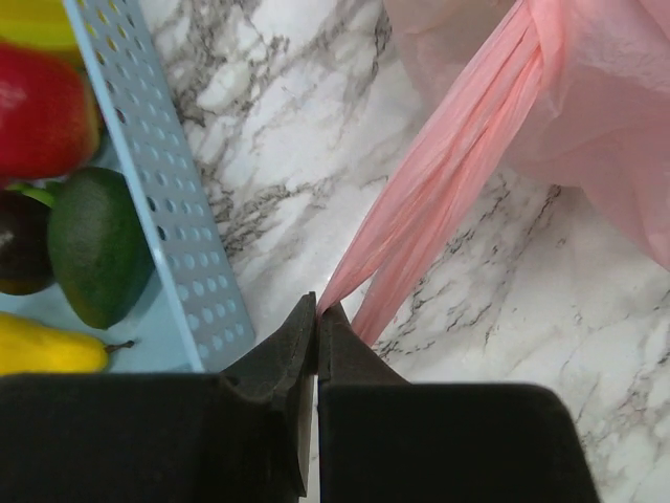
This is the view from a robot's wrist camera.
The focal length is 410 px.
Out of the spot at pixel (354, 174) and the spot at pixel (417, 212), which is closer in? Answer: spot at pixel (417, 212)
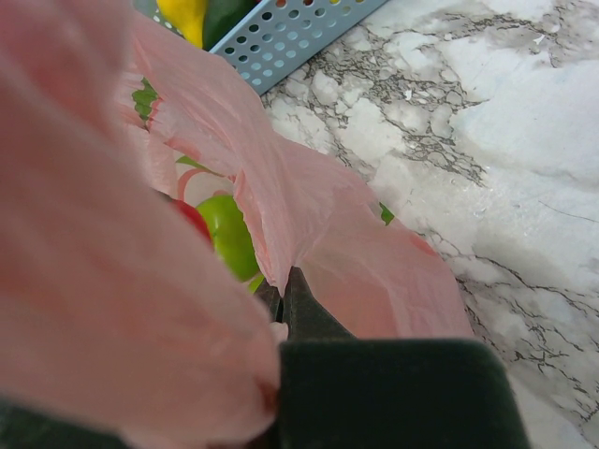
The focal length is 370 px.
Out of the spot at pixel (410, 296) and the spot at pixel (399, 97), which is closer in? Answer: spot at pixel (410, 296)
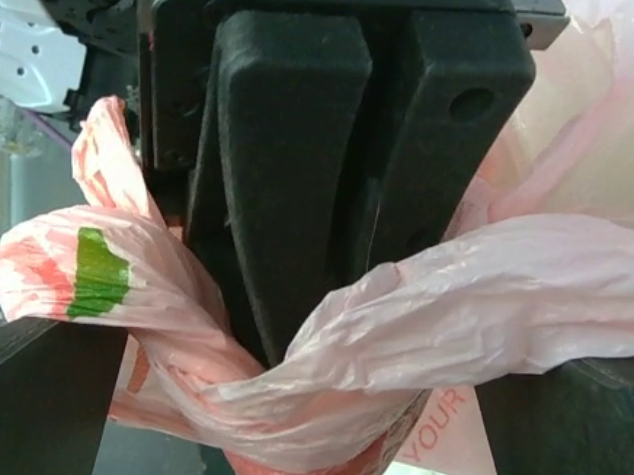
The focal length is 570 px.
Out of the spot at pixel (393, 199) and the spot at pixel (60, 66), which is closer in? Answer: spot at pixel (393, 199)
